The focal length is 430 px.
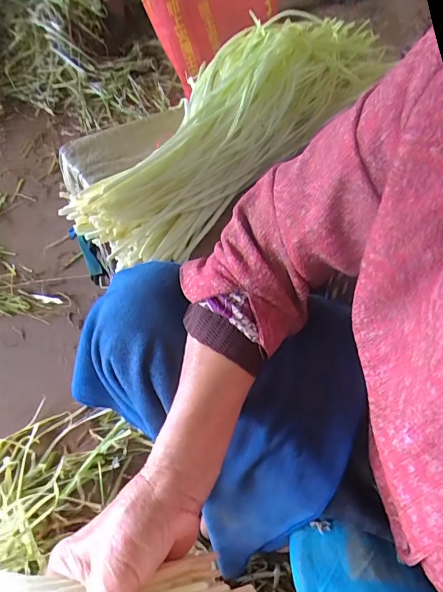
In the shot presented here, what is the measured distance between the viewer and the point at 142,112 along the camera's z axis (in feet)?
3.632

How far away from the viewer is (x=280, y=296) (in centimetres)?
31.5

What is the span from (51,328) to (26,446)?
205mm

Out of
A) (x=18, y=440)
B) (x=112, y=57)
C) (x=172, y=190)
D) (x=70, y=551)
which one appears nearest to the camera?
(x=70, y=551)

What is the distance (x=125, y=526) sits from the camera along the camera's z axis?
0.243 metres

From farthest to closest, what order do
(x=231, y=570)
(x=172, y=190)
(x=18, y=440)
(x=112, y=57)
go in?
(x=112, y=57)
(x=18, y=440)
(x=231, y=570)
(x=172, y=190)

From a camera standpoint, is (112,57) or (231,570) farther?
(112,57)

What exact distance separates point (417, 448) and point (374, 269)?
0.346 feet

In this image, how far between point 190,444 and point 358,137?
0.681 ft

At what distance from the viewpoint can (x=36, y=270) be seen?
84.0 cm

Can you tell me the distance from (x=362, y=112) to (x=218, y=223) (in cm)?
27.8

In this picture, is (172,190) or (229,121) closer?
(172,190)

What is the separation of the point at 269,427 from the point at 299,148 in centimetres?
40.1

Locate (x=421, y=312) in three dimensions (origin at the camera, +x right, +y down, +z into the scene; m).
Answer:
(0.118, 0.009, 0.255)

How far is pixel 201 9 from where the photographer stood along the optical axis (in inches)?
34.62

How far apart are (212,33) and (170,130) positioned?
0.446 metres

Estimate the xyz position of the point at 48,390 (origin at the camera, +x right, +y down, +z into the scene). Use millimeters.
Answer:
(-274, 149, 682)

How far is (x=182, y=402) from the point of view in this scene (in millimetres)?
284

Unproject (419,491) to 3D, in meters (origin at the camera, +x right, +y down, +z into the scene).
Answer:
(0.114, 0.112, 0.250)

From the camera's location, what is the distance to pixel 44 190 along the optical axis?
965mm

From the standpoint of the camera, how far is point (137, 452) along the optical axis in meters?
0.634

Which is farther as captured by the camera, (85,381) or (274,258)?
(85,381)

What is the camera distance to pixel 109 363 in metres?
0.340
